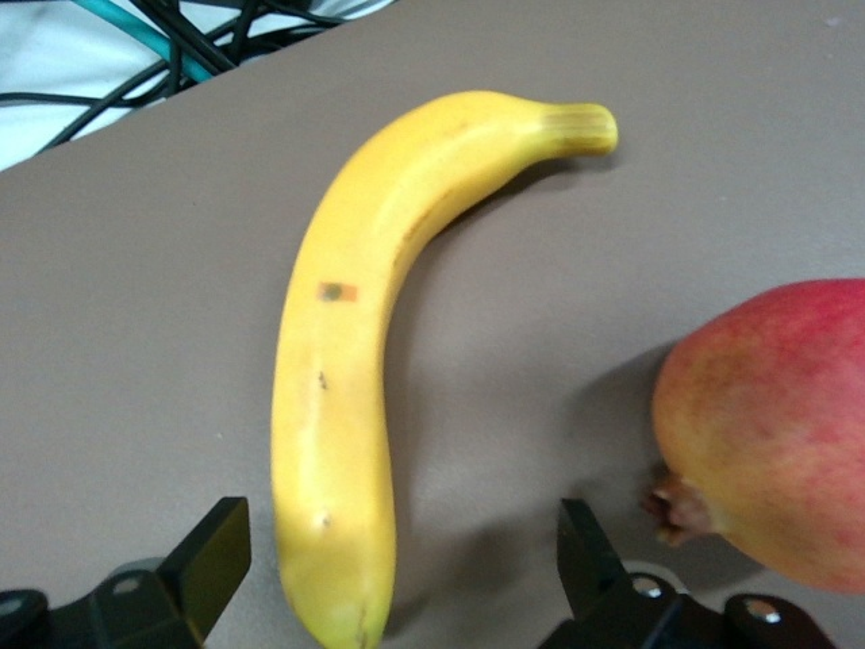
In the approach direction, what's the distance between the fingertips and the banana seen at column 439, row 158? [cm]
1.4
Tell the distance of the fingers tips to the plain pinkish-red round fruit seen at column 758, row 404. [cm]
10.6
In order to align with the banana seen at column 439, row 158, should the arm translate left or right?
right
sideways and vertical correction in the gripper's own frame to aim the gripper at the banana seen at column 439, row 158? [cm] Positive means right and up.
[1.1, 11.6]
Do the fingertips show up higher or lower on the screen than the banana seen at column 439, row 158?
lower
